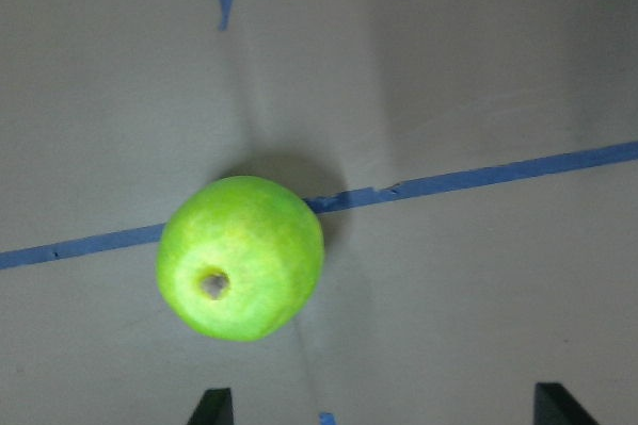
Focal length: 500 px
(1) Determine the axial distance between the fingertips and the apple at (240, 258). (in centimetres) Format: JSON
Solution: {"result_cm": 4.2}
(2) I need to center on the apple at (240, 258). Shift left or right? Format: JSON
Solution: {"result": "left"}
